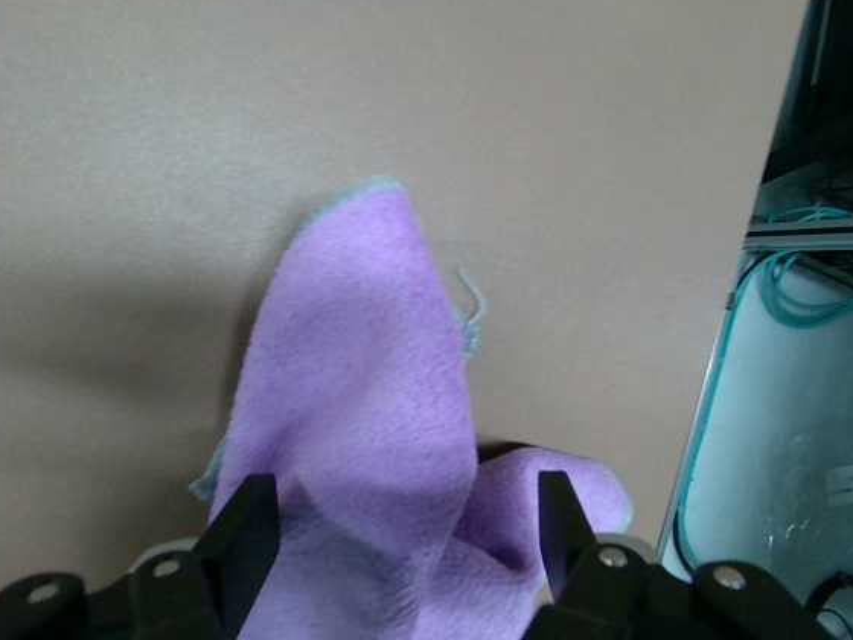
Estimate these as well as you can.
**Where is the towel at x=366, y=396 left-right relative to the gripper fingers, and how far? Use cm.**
Left: 1.2 cm.

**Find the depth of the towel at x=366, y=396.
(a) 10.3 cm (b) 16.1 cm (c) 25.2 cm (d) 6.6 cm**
b

